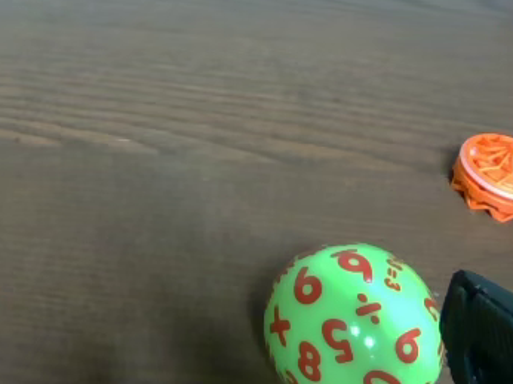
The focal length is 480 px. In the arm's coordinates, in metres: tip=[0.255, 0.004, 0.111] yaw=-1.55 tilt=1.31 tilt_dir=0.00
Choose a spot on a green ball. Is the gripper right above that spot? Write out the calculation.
Green ball: at (353, 312)
Going straight down, the gripper lands: below the image
Gap right in the image ≈ 0.053 m
Gap up in the image ≈ 0.029 m
Image right, in the arm's axes = (cos(yaw), sin(yaw)) = (cos(-1.55), sin(-1.55)) = (0.021, -1.000)
Image up, in the arm's axes = (-sin(yaw), cos(yaw)) = (1.000, 0.021)
Move = gap right × image right + gap up × image up = 0.053 × (0.021, -1.000) + 0.029 × (1.000, 0.021) = (0.030, -0.052) m
New position = tip + move = (0.255, 0.004) + (0.030, -0.052) = (0.285, -0.048) m
Length of the move = √(0.030² + (-0.052)²) = 0.060 m
Lined up (within 0.02 m)? 0.060 ≥ 0.02, so no
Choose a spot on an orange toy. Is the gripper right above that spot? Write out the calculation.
Orange toy: at (504, 183)
Going straight down, the gripper lands: below the image
Gap right in the image ≈ 0.170 m
Gap up in the image ≈ 0.127 m
Image right, in the arm's axes = (cos(yaw), sin(yaw)) = (cos(-1.55), sin(-1.55)) = (0.021, -1.000)
Image up, in the arm's axes = (-sin(yaw), cos(yaw)) = (1.000, 0.021)
Move = gap right × image right + gap up × image up = 0.170 × (0.021, -1.000) + 0.127 × (1.000, 0.021) = (0.131, -0.167) m
New position = tip + move = (0.255, 0.004) + (0.131, -0.167) = (0.386, -0.163) m
Length of the move = √(0.131² + (-0.167)²) = 0.212 m
Lined up (within 0.02 m)? 0.212 ≥ 0.02, so no
